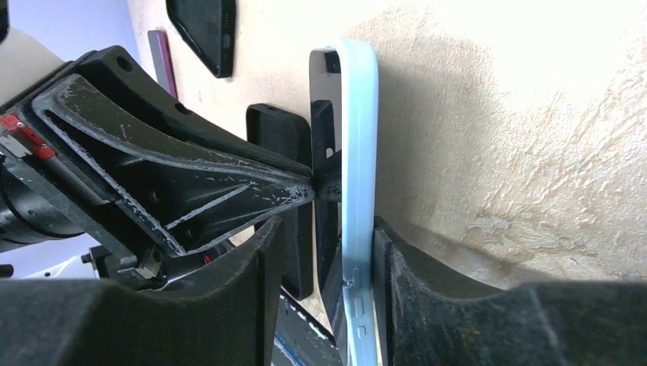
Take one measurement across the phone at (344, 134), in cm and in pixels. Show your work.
Actual span ≈ 10.1 cm
Edges: (344, 40), (344, 306)
Span in pixels = 306 - 40 = 266 px
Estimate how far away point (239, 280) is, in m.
0.08
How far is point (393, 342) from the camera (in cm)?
10.2
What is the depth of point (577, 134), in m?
0.10
